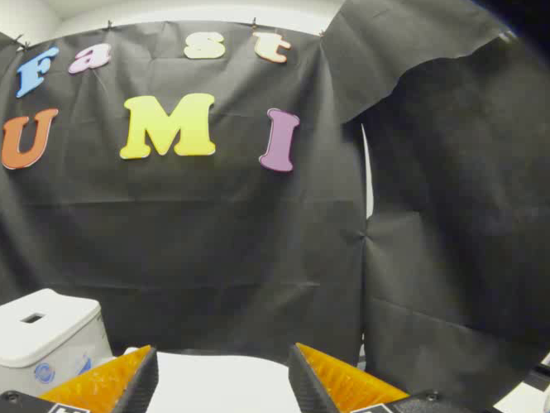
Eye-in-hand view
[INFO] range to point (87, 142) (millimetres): 919
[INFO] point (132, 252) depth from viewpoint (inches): 37.7
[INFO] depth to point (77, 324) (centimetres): 37.1
